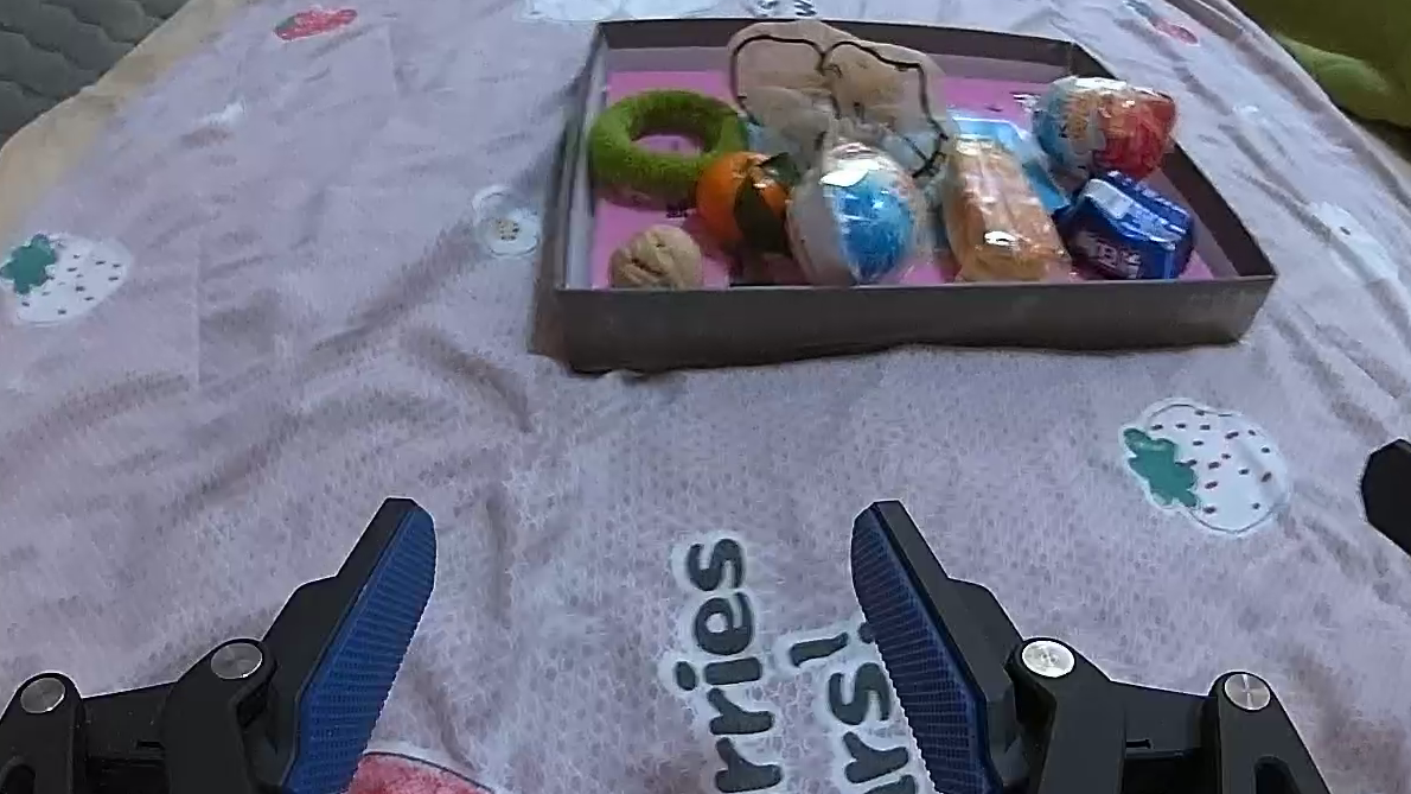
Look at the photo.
Operator: In a horizontally flipped print of this photo, which half, left or right, should you tell a friend to check for the red-wrapped snack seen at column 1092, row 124? Return JSON.
Robot: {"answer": "left"}
Operator: If the arm was aimed at the blue egg-shaped toy but stopped at the blue packet seen at column 1125, row 230, on which side of its target did it miss, right or left? Return JSON.
Robot: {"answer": "right"}
Operator: After a pan to centre the red-wrapped snack that goes twice as far as needed, on which side of centre does the red-wrapped snack end up, right or left? Return JSON.
Robot: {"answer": "left"}
Operator: For a person standing opposite the camera and facing it, which side of the blue packet seen at column 1125, row 230 is the blue egg-shaped toy on from their point of view, left or right? Return JSON.
Robot: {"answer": "right"}
